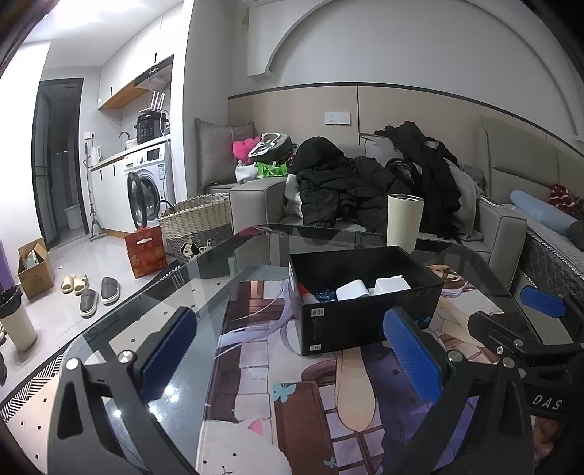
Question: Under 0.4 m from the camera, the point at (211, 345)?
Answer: Yes

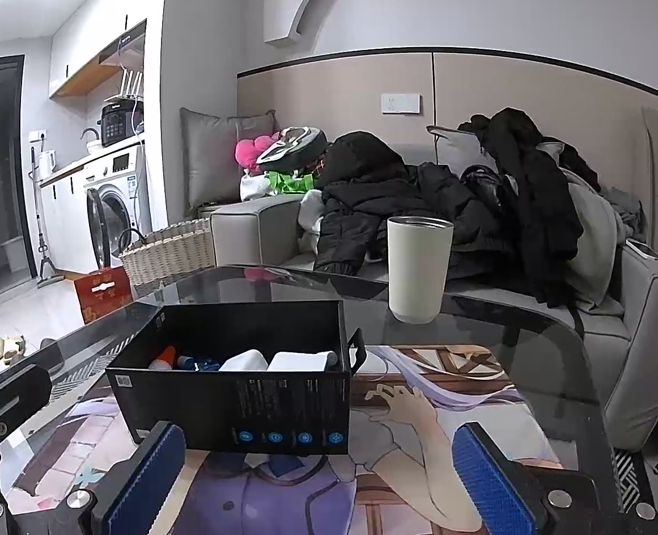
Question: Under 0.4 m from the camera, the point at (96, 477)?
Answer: Yes

